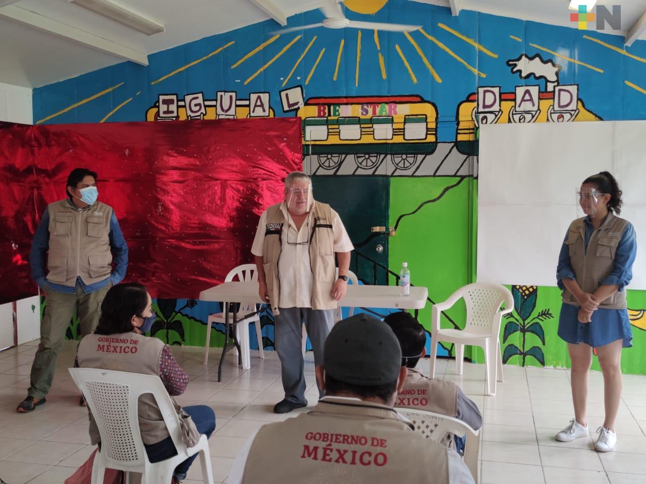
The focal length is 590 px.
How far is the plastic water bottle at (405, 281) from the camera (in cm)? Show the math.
Endpoints: (404, 262), (404, 296)
True size ~ 23.6 cm
Size in pixels = 296 - 262 = 34 px
Depth = focal length * true size / size in pixels = 590 * 23.6 / 34 = 409.5 cm
